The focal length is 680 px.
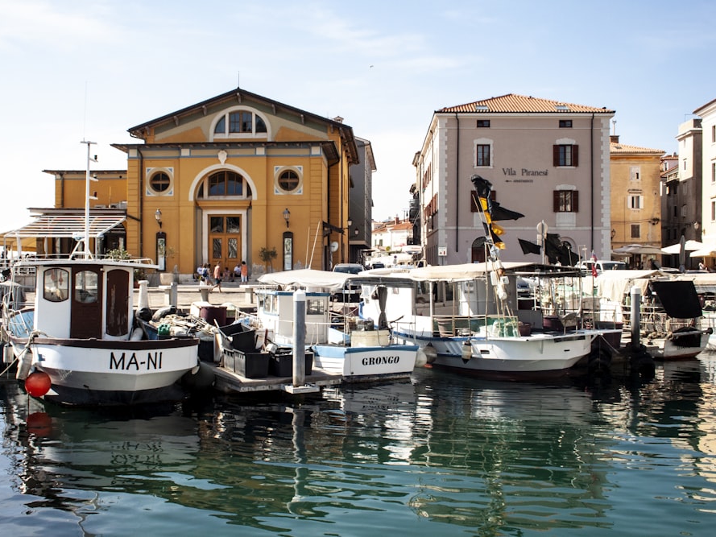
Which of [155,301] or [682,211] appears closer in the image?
[155,301]

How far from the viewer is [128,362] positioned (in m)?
13.6

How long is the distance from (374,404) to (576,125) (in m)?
29.8

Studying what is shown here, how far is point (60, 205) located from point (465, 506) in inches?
1622

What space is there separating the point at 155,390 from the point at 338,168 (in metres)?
27.1

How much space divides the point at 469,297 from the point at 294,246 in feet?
53.0

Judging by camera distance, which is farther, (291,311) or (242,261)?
(242,261)

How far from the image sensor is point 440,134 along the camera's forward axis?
39907 mm

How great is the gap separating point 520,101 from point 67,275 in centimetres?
3310

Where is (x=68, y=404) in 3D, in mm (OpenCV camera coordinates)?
(-6042, 2836, 14150)

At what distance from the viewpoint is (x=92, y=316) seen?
1535 centimetres

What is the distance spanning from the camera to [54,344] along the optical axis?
13881 millimetres

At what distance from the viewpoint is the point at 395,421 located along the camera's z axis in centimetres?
1345

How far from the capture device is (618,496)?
9198 millimetres

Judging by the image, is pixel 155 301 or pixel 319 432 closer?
pixel 319 432

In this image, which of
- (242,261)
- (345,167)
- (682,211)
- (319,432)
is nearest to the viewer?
(319,432)

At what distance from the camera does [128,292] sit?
16.2 meters

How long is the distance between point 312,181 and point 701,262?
26915 millimetres

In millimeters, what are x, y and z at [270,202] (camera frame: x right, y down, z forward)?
(-4601, -3460, 35765)

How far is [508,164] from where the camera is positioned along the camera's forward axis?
40.1m

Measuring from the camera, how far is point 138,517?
835 cm

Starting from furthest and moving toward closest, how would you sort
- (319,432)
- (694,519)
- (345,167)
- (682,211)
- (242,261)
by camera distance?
(682,211)
(345,167)
(242,261)
(319,432)
(694,519)

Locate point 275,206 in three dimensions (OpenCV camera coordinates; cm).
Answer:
(-429, -324, 3568)
